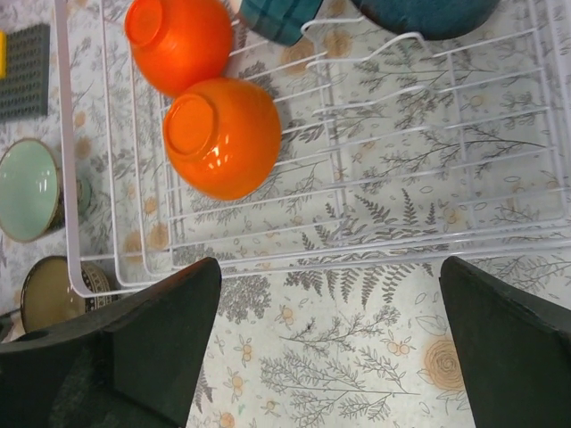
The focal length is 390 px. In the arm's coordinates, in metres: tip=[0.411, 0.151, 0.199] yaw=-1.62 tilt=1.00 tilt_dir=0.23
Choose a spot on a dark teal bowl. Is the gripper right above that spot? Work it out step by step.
Dark teal bowl: at (442, 18)
Going straight down, the gripper lands at: (420, 254)
Offset right in the image ≈ 0.032 m
Offset up in the image ≈ 0.155 m
Image right, in the arm's axes = (cos(yaw), sin(yaw)) = (cos(-1.62), sin(-1.62)) = (-0.049, -0.999)
Image up, in the arm's axes = (-sin(yaw), cos(yaw)) = (0.999, -0.049)
Move = offset right * image right + offset up * image up = 0.032 * (-0.049, -0.999) + 0.155 * (0.999, -0.049) = (0.153, -0.040) m
Target = tip + move = (0.411, 0.151) + (0.153, -0.040) = (0.564, 0.111) m
Length of the move = sqrt(0.153^2 + (-0.040)^2) = 0.158 m
Lined up (within 0.02 m)? 0.158 >= 0.02, so no
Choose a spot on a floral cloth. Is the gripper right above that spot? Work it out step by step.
Floral cloth: at (332, 356)
Going straight down, the gripper lands at: (420, 254)
Offset right in the image ≈ -0.082 m
Offset up in the image ≈ -0.094 m
Image right, in the arm's axes = (cos(yaw), sin(yaw)) = (cos(-1.62), sin(-1.62)) = (-0.049, -0.999)
Image up, in the arm's axes = (-sin(yaw), cos(yaw)) = (0.999, -0.049)
Move = offset right * image right + offset up * image up = -0.082 * (-0.049, -0.999) + (-0.094) * (0.999, -0.049) = (-0.090, 0.087) m
Target = tip + move = (0.411, 0.151) + (-0.090, 0.087) = (0.321, 0.238) m
Length of the move = sqrt((-0.090)^2 + 0.087^2) = 0.125 m
Lined up (within 0.02 m)? 0.125 >= 0.02, so no
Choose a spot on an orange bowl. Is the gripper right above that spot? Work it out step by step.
Orange bowl: at (179, 33)
Going straight down, the gripper lands at: (420, 254)
Offset right in the image ≈ -0.197 m
Offset up in the image ≈ 0.199 m
Image right, in the arm's axes = (cos(yaw), sin(yaw)) = (cos(-1.62), sin(-1.62)) = (-0.049, -0.999)
Image up, in the arm's axes = (-sin(yaw), cos(yaw)) = (0.999, -0.049)
Move = offset right * image right + offset up * image up = -0.197 * (-0.049, -0.999) + 0.199 * (0.999, -0.049) = (0.208, 0.187) m
Target = tip + move = (0.411, 0.151) + (0.208, 0.187) = (0.619, 0.338) m
Length of the move = sqrt(0.208^2 + 0.187^2) = 0.280 m
Lined up (within 0.02 m)? 0.280 >= 0.02, so no
